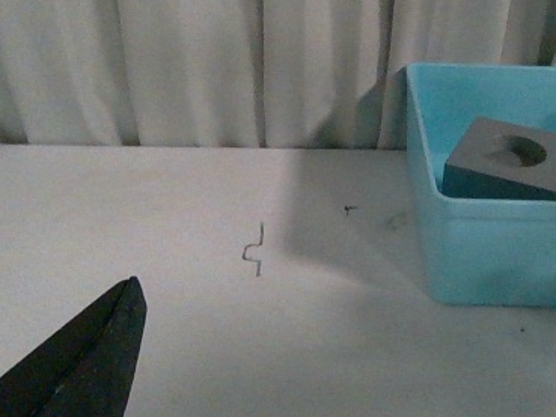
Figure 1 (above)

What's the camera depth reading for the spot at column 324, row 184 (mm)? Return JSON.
{"estimate_mm": 593}
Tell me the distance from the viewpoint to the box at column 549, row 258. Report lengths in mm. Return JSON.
{"estimate_mm": 421}
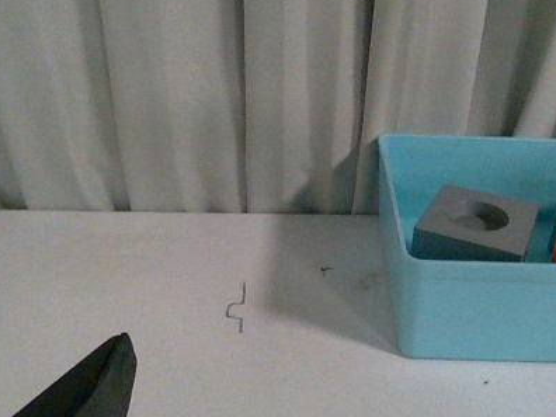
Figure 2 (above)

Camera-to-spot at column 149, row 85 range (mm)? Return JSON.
{"estimate_mm": 563}
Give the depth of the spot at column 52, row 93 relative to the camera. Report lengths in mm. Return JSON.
{"estimate_mm": 567}
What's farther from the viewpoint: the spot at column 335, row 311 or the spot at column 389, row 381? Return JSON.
{"estimate": "spot at column 335, row 311"}
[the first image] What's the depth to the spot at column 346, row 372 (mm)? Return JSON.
{"estimate_mm": 415}
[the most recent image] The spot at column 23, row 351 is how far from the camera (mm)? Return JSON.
{"estimate_mm": 469}
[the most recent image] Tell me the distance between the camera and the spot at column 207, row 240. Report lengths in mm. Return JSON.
{"estimate_mm": 607}
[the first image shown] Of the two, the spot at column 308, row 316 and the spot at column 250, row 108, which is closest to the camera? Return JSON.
{"estimate": "spot at column 308, row 316"}
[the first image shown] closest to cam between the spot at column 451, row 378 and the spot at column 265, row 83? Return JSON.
{"estimate": "spot at column 451, row 378"}
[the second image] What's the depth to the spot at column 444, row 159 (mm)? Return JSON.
{"estimate_mm": 604}
